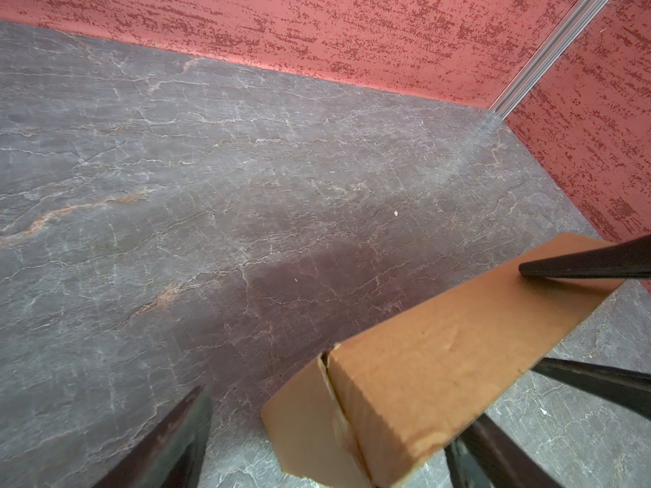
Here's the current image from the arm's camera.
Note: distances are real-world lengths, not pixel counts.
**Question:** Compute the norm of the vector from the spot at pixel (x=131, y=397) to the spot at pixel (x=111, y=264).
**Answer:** ~0.097 m

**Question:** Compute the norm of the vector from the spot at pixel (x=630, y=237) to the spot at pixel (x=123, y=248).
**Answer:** ~0.817 m

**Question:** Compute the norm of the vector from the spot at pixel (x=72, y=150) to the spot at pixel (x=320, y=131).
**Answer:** ~0.283 m

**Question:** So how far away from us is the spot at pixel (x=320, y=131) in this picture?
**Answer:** ~0.402 m

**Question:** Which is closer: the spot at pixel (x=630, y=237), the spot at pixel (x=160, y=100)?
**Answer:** the spot at pixel (x=160, y=100)

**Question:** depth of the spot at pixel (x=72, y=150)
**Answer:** ~0.256 m

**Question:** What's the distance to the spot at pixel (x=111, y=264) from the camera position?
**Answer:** ~0.217 m

